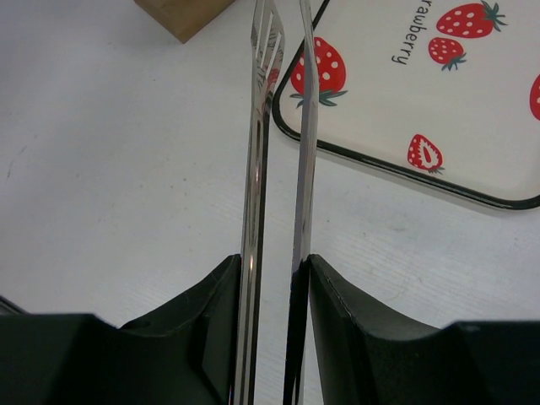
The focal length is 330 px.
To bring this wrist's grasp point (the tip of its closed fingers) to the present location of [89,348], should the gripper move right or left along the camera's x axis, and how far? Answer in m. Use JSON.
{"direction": "left", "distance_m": 0.018}

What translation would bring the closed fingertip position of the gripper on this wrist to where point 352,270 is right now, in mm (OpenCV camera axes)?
(67, 37, 139)

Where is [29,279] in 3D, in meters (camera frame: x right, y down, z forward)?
(-0.261, 0.076, 0.346)

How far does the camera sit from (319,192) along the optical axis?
0.32 metres

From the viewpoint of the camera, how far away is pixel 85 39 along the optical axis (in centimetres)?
44.6

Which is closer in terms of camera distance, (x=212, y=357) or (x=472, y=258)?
(x=212, y=357)

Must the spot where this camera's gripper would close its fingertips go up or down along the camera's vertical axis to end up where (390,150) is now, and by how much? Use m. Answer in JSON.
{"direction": "up", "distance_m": 0.072}

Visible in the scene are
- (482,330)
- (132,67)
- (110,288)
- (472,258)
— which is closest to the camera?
(482,330)

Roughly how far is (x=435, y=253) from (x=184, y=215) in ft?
0.78

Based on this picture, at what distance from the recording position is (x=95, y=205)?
1.179 ft

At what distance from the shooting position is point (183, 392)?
6.0 cm

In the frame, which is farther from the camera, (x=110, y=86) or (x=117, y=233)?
(x=110, y=86)

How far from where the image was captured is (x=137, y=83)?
40.3cm

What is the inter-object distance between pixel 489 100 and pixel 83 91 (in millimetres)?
462

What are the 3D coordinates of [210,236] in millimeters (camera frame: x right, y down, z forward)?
(-64, 28, 323)

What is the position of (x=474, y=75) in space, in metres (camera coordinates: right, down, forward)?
(0.193, -0.129, 0.321)

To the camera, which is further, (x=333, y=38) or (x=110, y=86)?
(x=110, y=86)

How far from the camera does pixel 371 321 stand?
0.08 metres

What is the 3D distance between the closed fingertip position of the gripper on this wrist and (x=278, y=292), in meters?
0.16

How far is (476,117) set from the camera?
1.008ft

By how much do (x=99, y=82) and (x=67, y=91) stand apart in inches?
1.77

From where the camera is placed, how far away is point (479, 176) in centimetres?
28.9

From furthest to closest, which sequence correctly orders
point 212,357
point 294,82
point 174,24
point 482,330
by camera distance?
point 174,24 → point 294,82 → point 212,357 → point 482,330

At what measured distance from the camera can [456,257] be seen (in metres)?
0.28

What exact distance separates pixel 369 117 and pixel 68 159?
343mm

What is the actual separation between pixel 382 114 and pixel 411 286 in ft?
0.55

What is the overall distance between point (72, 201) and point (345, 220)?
0.30 m
